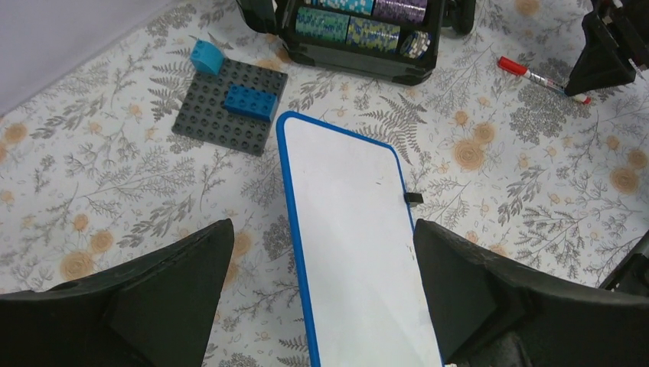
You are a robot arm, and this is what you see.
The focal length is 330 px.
how far in front of the tool tip is the whiteboard at column 368, row 323, along the approach

1.0 cm more.

left shift needed to align gripper with the whiteboard at column 368, row 323?

No.

